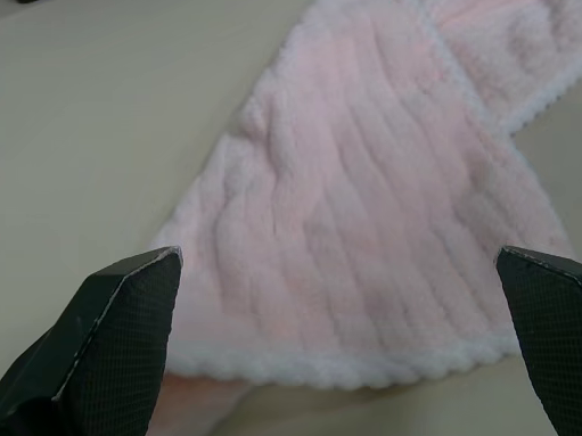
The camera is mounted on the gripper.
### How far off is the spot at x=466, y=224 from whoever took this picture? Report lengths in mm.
171 mm.

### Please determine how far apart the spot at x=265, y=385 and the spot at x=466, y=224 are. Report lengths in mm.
95 mm.

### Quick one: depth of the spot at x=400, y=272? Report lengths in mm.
160 mm.

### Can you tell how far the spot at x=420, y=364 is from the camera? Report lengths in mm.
137 mm.

